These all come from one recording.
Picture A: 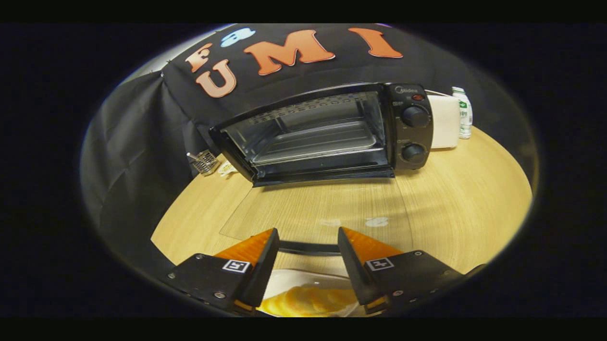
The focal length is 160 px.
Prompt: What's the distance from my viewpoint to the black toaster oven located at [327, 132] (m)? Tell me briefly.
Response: The camera is 0.322 meters from the black toaster oven located at [327, 132].

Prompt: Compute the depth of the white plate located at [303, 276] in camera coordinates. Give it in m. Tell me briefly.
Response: About 0.142 meters from the camera.

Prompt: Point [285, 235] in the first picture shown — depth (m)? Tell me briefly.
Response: 0.218 meters from the camera.

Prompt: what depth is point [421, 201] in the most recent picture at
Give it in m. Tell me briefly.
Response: Depth: 0.178 meters.

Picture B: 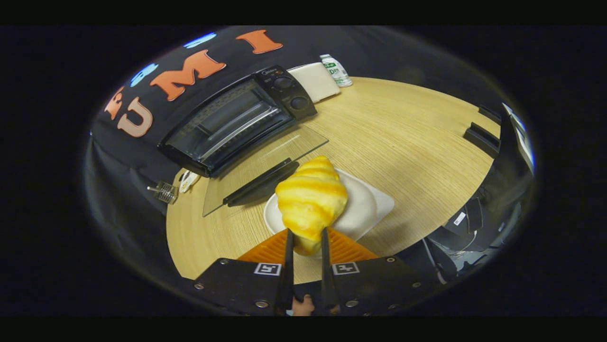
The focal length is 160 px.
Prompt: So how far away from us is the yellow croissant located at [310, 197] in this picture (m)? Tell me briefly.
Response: It's about 0.138 meters away.

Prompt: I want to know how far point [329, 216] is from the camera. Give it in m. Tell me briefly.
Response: Maybe 0.137 meters.

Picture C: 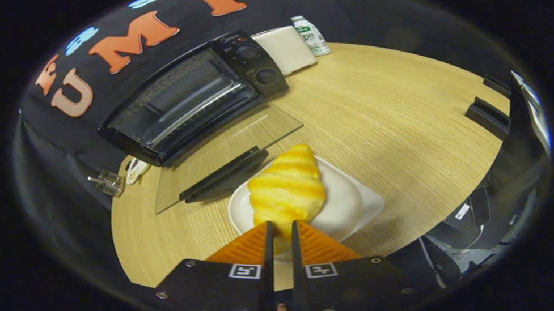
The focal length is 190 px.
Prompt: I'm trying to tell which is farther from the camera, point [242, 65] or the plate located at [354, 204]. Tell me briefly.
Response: It's point [242, 65].

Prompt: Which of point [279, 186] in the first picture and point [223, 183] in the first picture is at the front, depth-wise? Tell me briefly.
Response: Point [279, 186] in the first picture is nearer.

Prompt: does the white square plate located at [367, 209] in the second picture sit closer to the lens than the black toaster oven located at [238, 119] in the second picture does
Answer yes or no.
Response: yes

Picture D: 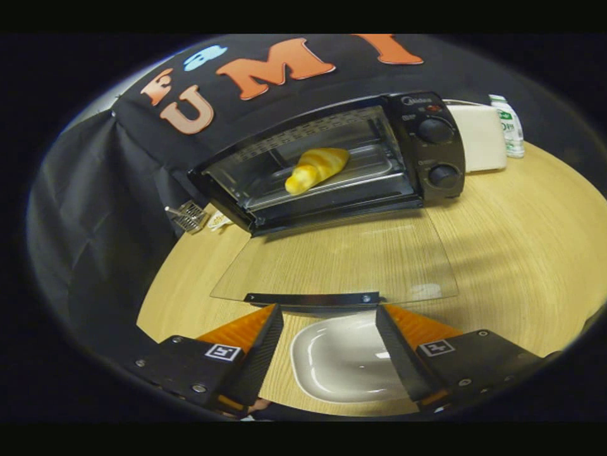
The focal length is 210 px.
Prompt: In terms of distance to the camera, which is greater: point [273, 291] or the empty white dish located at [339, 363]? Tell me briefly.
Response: Point [273, 291] is farther.

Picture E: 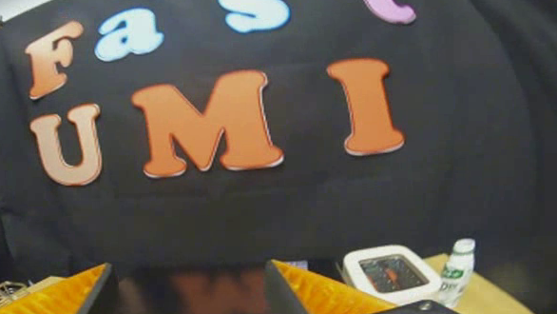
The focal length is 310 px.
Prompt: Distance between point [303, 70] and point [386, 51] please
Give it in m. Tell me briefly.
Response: About 0.269 meters, straight-line.

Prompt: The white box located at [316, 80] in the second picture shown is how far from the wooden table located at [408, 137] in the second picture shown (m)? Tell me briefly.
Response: ~0.295 meters

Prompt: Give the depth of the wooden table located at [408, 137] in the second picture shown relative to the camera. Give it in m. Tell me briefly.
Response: 0.202 meters from the camera.

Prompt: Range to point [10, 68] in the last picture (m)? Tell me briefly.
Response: 0.881 meters, roughly.

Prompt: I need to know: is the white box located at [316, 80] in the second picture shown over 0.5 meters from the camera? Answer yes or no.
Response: no

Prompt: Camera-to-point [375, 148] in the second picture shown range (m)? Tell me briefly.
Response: Roughly 0.216 meters.

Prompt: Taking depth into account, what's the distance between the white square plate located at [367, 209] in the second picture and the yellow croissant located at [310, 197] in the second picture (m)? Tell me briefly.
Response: My estimate is 0.067 meters.

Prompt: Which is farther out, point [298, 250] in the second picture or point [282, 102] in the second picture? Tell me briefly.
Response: Point [282, 102] in the second picture is the more distant one.

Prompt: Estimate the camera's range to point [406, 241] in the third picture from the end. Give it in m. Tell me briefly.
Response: That's 0.116 meters.

